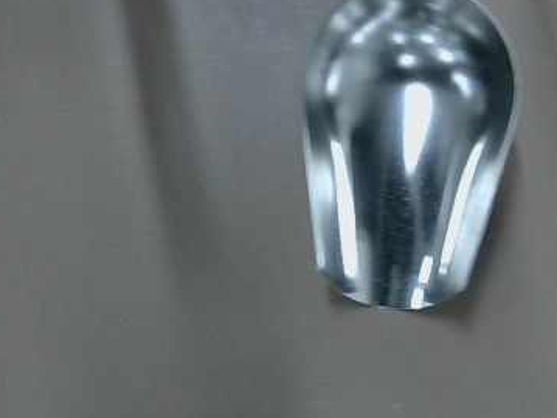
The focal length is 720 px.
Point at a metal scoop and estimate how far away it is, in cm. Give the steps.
Position in the image: (411, 87)
Edges: (306, 84), (515, 90)
Size in the image = √((515 − 306)² + (90 − 84)²) = 209 px
Physical size ≈ 9.5 cm
Depth = focal length × physical size ÷ size in the image = 720 × 9.5 ÷ 209 = 32.7 cm
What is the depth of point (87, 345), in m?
0.35
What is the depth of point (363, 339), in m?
0.34
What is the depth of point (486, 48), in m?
0.33
